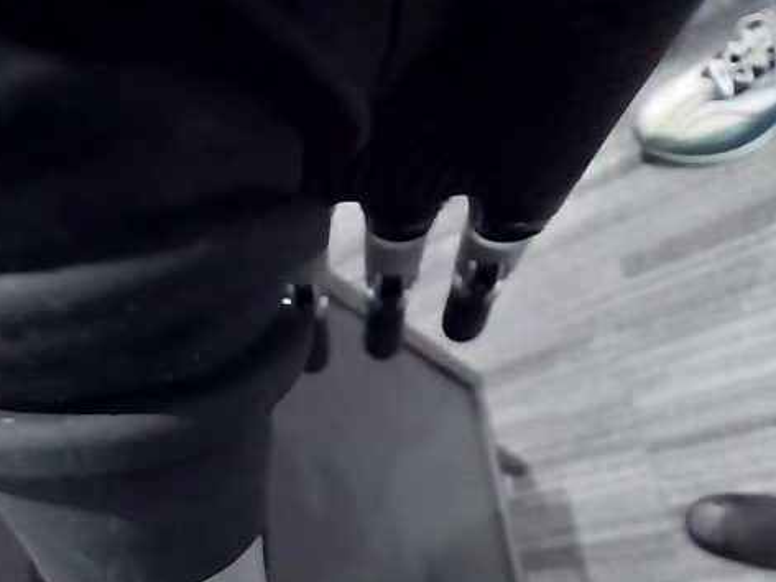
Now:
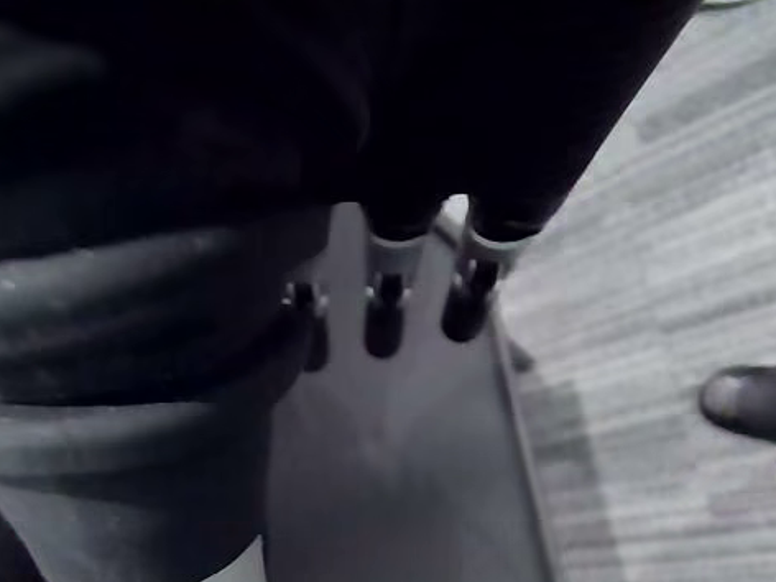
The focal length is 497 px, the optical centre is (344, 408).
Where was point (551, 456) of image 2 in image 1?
[542, 562]
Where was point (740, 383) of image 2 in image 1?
[724, 510]
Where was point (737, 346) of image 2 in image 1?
[720, 470]
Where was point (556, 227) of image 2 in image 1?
[547, 344]
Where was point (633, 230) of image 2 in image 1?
[621, 354]
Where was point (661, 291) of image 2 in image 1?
[648, 412]
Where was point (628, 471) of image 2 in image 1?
out of view
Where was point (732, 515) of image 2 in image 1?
out of view
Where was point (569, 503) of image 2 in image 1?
out of view
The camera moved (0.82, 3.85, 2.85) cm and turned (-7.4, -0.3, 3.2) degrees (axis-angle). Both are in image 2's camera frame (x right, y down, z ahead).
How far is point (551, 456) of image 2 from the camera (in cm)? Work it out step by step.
Same point in image 1: (542, 562)
Lens distortion: small
Corrected for the turn = (542, 562) rotated by (7.4, 0.3, -3.2) degrees = (545, 483)
Disparity in y = 483 - 456 = 27 px
Pixels from centre = 483 - 408 = 75 px
Depth = (focal length · move down - pixels from centre · move ahead) / disparity = (497 · 3.85 - 75 · 2.85) / 27 = (1913.45 - 213.75) / 27 = 1699.7 / 27 = 63.0 cm
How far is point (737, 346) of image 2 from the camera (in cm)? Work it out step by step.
Same point in image 1: (720, 470)
Lens distortion: small
Corrected for the turn = (720, 470) rotated by (7.4, 0.3, -3.2) degrees = (723, 385)
Disparity in y = 385 - 346 = 39 px
Pixels from centre = 385 - 408 = -23 px
Depth = (focal length · move down - pixels from centre · move ahead) / disparity = (497 · 3.85 - (-23) · 2.85) / 39 = (1913.45 - (-65.55)) / 39 = 1979 / 39 = 50.7 cm
